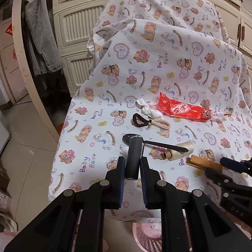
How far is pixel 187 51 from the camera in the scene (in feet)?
0.65

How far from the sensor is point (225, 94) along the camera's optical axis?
0.24m

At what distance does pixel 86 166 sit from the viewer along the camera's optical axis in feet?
0.61

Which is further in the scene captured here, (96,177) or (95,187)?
(96,177)

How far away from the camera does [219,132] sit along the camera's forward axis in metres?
0.22

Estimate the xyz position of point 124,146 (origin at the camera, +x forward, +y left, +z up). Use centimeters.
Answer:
(21.3, 0.2, -3.7)

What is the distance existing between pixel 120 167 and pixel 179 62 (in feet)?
0.82

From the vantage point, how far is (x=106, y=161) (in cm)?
19.2

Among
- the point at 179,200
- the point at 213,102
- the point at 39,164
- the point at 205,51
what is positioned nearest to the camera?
the point at 179,200

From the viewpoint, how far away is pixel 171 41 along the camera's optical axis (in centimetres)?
18.8

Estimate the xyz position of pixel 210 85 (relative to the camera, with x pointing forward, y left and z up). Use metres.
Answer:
(0.243, -0.221, 0.110)

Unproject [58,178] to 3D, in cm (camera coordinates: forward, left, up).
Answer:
(16.7, 11.7, -8.8)

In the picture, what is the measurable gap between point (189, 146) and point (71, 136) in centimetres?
22.9

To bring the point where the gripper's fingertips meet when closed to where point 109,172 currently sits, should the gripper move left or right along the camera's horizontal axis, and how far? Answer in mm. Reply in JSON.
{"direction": "left", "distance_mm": 20}

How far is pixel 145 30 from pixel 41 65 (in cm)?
56.7

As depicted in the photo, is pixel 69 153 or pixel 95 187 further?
pixel 69 153

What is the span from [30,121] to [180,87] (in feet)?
4.45

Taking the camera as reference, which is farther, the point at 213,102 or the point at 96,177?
the point at 213,102

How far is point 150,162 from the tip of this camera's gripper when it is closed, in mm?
71

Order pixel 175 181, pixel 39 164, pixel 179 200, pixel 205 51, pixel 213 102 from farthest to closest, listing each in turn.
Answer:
pixel 39 164 > pixel 213 102 > pixel 205 51 > pixel 175 181 > pixel 179 200

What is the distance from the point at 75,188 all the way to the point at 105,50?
0.28 meters

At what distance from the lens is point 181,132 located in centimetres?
22.9

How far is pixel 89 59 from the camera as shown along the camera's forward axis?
1.565ft

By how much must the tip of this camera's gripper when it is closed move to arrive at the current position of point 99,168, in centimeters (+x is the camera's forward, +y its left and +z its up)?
(5.4, 5.0, -3.0)

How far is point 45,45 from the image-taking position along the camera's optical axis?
13.54 inches

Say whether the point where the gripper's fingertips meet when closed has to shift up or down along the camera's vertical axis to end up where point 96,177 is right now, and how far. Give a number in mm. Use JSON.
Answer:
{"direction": "down", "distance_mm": 42}

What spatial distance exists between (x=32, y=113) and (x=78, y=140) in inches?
51.95
